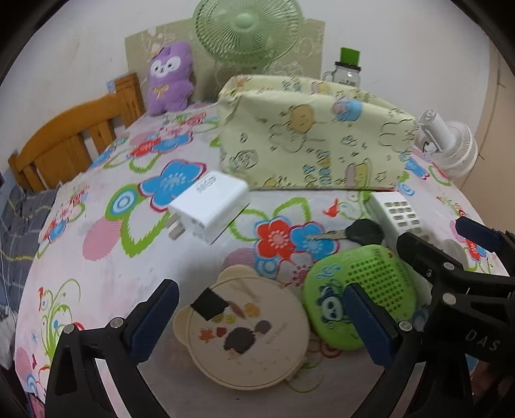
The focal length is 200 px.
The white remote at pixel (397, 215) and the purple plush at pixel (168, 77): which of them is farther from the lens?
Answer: the purple plush
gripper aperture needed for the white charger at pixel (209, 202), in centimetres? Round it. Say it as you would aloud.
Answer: five centimetres
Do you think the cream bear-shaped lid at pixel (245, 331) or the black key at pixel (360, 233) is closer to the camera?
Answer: the cream bear-shaped lid
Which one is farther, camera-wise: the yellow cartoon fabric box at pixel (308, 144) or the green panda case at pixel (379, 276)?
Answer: the yellow cartoon fabric box
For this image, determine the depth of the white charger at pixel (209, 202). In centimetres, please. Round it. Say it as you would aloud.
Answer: fifteen centimetres
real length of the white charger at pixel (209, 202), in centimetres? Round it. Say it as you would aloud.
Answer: seven centimetres
